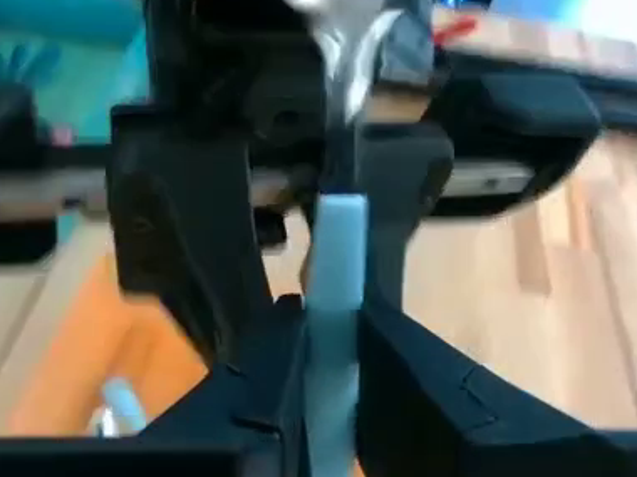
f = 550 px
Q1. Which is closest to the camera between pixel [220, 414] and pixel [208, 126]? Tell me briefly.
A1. Pixel [220, 414], I think.

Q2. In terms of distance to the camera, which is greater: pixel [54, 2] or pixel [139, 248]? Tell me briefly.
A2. The farther one is pixel [54, 2].

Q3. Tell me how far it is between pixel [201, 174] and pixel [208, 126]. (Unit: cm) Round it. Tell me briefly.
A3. Somewhere around 2 centimetres.

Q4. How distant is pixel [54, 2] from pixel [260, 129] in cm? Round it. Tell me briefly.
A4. Around 47 centimetres.

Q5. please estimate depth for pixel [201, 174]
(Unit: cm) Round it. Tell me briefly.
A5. That's 12 centimetres.

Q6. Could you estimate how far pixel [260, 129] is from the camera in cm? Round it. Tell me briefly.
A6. Around 14 centimetres.

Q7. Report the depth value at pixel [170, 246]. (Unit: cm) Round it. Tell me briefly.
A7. About 13 centimetres from the camera.

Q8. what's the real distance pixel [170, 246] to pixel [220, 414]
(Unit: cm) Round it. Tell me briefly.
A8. 7 centimetres

